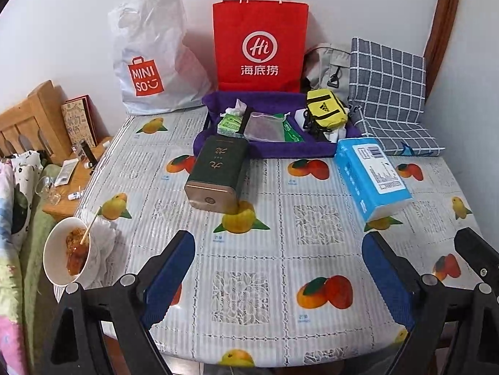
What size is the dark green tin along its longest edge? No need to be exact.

About 134 millimeters

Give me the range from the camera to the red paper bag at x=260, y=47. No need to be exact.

About 488 millimeters

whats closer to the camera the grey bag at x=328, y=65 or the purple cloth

The purple cloth

